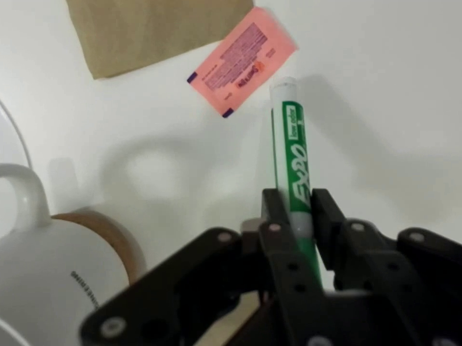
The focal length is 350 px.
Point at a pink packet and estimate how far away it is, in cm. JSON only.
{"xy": [256, 48], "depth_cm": 21.2}
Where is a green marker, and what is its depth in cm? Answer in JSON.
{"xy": [292, 185], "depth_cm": 16.1}
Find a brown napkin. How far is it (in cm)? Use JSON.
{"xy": [134, 31], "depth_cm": 21.3}
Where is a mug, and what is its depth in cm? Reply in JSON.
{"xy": [10, 296], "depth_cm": 14.5}
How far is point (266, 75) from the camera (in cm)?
21.5
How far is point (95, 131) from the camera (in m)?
0.230
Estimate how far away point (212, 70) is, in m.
0.216
